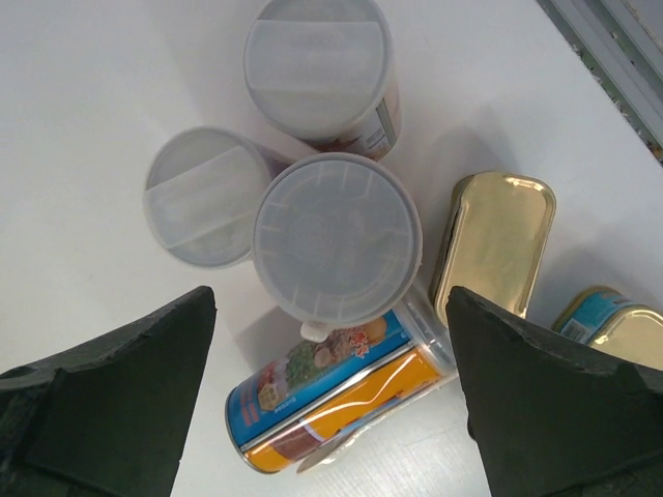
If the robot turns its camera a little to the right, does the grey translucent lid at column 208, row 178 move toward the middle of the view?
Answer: No.
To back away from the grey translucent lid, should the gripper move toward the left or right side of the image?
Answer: Right.
